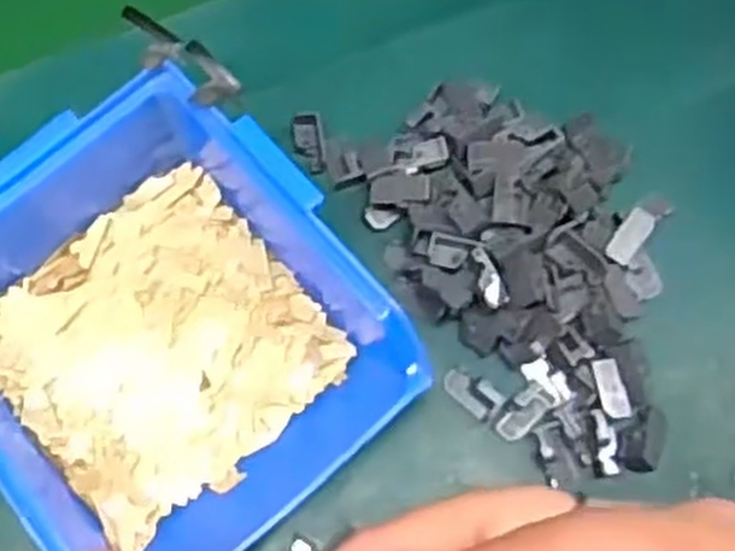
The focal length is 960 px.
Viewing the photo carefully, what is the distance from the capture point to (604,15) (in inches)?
15.35

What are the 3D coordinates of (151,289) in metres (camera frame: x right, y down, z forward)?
(-0.077, 0.005, 0.338)

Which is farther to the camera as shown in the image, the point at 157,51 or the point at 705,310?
the point at 705,310

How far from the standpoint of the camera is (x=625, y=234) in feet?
1.15

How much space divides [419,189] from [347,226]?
0.03 meters

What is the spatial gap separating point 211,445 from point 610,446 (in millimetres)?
137

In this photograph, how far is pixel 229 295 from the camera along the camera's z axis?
0.34 m

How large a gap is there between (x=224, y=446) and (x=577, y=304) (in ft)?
0.43

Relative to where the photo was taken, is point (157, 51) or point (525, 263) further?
point (525, 263)

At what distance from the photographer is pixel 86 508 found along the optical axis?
32.0cm

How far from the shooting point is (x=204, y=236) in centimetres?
34.6

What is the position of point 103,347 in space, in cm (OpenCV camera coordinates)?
(-9.2, 2.5, 32.8)

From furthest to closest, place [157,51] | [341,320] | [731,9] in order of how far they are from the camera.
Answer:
[731,9]
[341,320]
[157,51]

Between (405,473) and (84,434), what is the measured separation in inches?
4.39

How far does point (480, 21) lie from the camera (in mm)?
387

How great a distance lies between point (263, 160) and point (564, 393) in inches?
5.16

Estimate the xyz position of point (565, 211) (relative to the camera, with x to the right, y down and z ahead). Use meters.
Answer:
(0.070, -0.023, 0.346)

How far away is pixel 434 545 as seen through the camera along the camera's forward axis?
0.693 feet

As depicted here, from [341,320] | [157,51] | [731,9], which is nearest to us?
[157,51]

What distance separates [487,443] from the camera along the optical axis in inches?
13.36

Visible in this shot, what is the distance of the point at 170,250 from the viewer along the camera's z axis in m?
0.34

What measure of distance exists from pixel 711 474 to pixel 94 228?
23.5 centimetres

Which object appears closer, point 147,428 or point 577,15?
point 147,428
